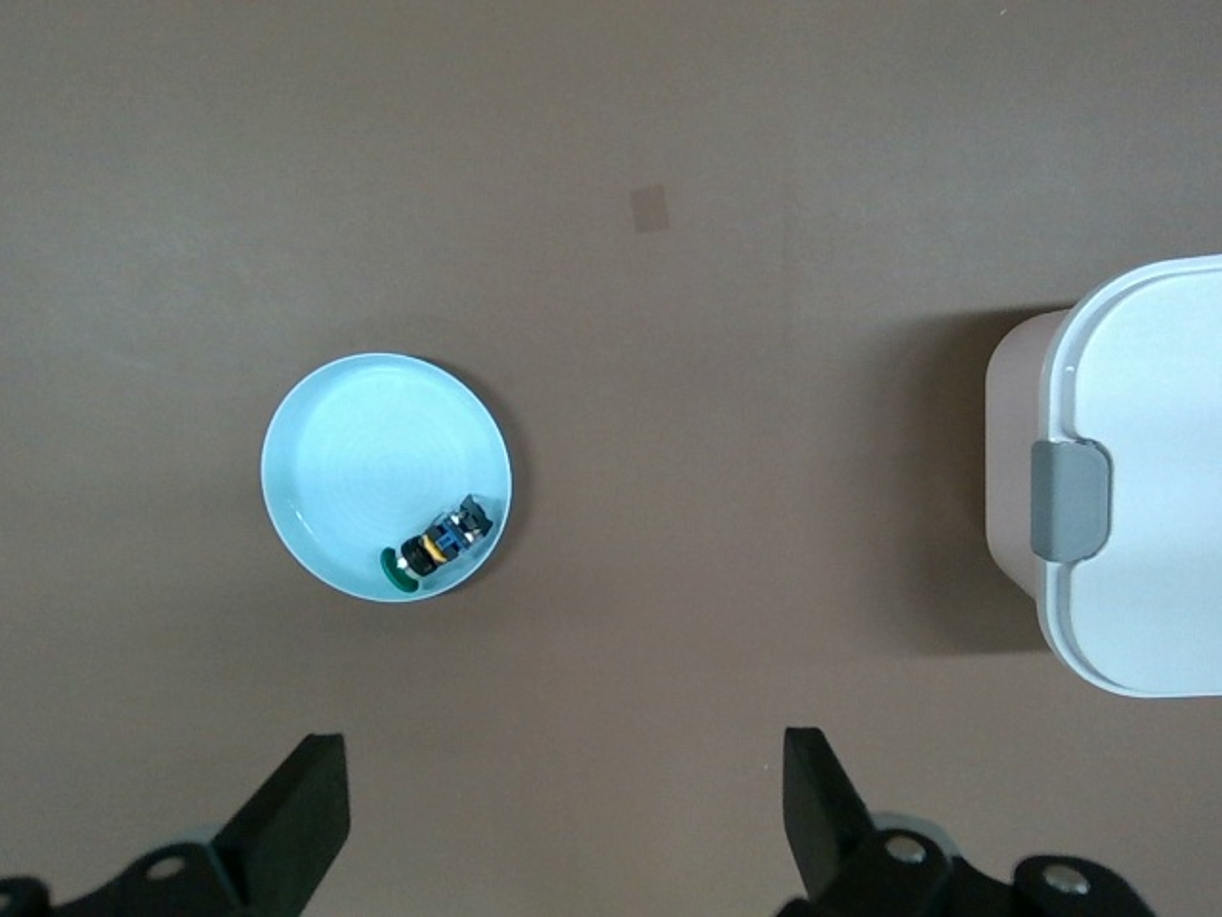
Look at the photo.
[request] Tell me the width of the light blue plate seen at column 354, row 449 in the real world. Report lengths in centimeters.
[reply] 18.6 centimeters
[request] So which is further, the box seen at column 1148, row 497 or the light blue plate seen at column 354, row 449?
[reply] the light blue plate
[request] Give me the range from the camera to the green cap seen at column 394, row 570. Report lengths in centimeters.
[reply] 53.4 centimeters
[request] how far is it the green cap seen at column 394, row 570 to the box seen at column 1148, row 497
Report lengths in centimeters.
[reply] 46.7 centimeters
